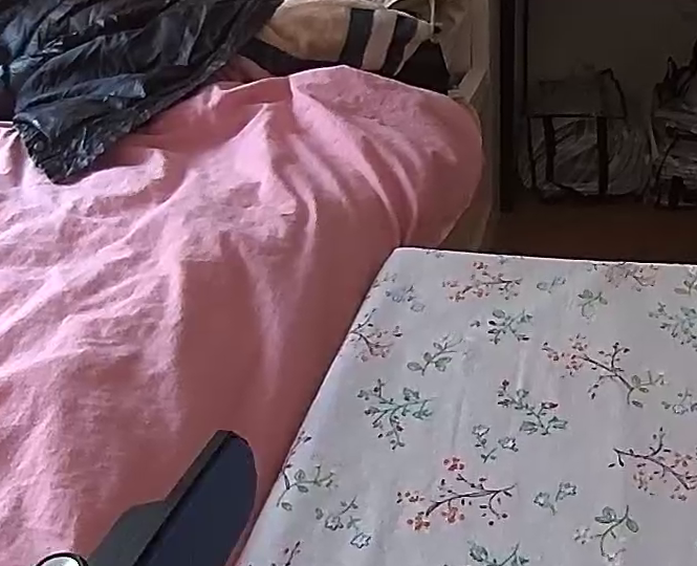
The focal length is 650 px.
### Locate a black jacket with one point.
[96, 47]

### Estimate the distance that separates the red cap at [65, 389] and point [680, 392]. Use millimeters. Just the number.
No red cap in view

### Locate the white floral cloth with one point.
[567, 464]

### Report the depth value at point [619, 482]. Use millimeters. Just the number.
306

